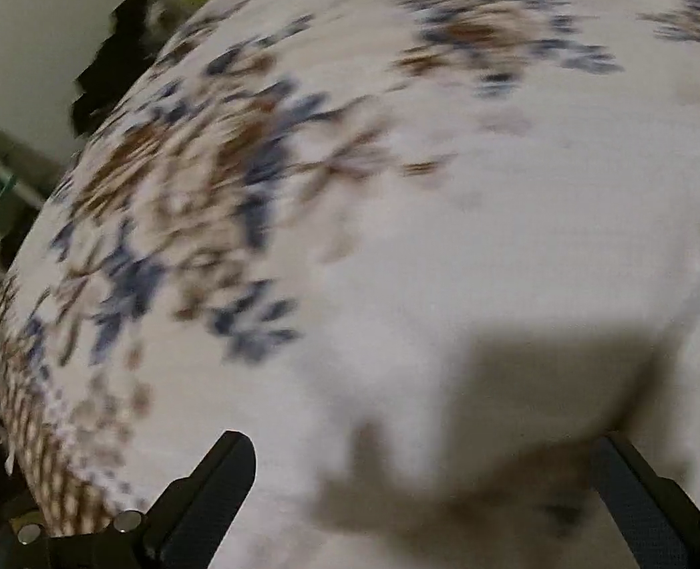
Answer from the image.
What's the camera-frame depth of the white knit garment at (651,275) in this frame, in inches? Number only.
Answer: 7.3
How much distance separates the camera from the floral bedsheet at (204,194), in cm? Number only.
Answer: 34.5
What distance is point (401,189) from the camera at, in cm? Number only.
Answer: 27.6
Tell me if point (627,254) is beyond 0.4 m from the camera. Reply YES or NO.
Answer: NO
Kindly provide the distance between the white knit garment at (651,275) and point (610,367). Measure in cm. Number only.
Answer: 6.2
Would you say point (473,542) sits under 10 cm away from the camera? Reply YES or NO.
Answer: NO
